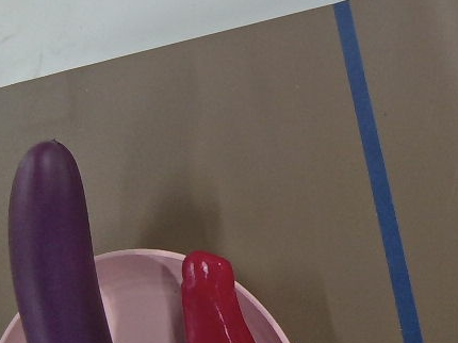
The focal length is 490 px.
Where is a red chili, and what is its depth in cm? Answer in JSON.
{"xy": [224, 336], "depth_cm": 24.9}
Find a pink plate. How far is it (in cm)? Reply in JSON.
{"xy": [154, 325], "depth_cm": 29.8}
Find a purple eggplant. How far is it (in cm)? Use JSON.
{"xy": [60, 272], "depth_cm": 24.9}
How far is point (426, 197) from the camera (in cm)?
28.0
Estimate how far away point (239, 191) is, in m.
0.306
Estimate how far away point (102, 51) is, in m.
0.459
